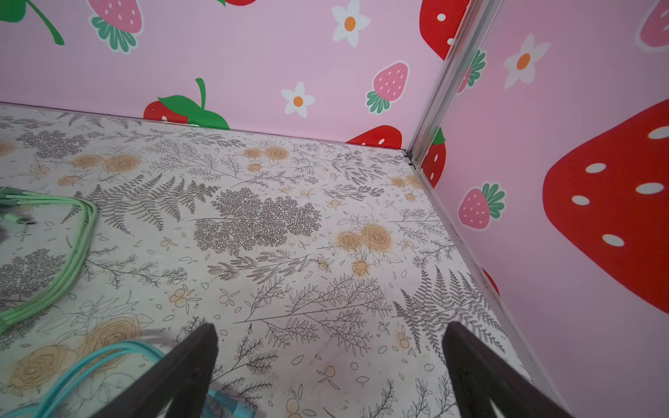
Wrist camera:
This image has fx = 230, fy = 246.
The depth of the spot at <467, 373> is 80 millimetres.
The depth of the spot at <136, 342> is 174 millimetres.
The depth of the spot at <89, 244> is 238 millimetres.
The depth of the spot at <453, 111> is 449 millimetres.
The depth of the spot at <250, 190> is 338 millimetres.
